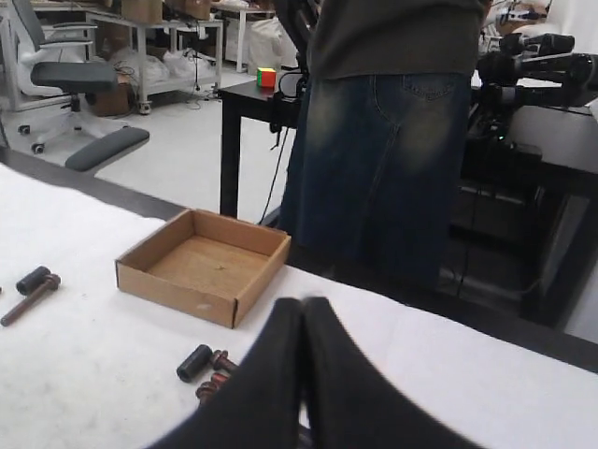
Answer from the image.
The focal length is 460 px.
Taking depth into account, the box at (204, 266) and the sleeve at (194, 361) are 17.4 cm apart.
